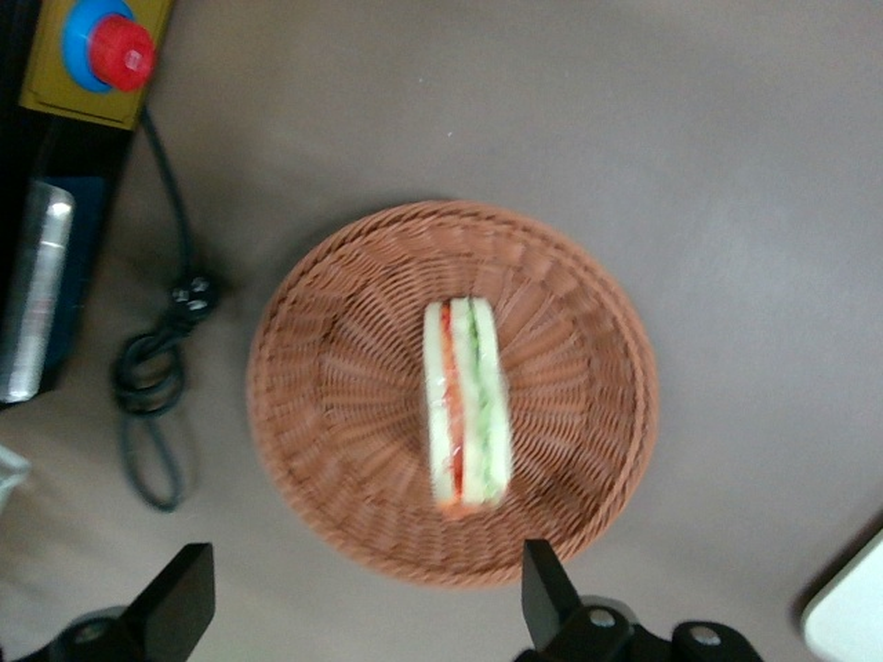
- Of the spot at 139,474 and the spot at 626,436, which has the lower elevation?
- The spot at 139,474.
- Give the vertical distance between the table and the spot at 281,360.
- Roughly 0.040 meters.
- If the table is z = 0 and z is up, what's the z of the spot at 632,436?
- Roughly 0.051 meters.
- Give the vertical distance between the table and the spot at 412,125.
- Roughly 0.000 meters.
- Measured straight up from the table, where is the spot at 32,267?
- Roughly 0.099 meters.
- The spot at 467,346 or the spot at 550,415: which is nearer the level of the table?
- The spot at 550,415.
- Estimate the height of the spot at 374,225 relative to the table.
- Roughly 0.053 meters.
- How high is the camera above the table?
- Roughly 0.411 meters.
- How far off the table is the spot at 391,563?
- Roughly 0.053 meters.
